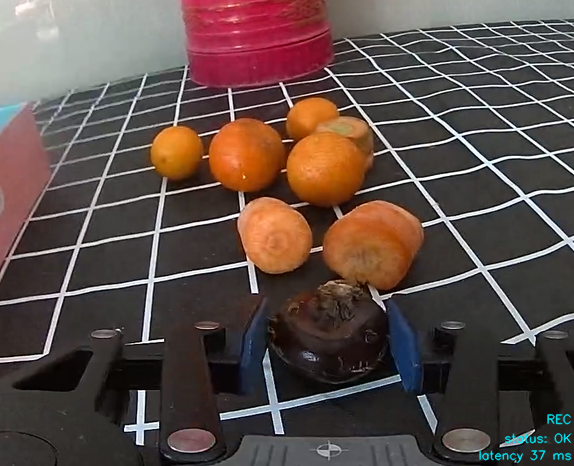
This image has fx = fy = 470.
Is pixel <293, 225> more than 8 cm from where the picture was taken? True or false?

True

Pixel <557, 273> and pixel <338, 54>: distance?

Around 35.5 cm

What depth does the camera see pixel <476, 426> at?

Around 6.4 cm

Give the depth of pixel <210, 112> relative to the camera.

Around 36.2 cm

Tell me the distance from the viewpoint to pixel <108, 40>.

Around 48.5 cm

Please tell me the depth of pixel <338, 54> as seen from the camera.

Around 45.4 cm

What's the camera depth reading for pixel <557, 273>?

Around 16.7 cm

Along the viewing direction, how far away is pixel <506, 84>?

Around 33.8 cm

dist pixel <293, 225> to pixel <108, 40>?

Around 42.5 cm

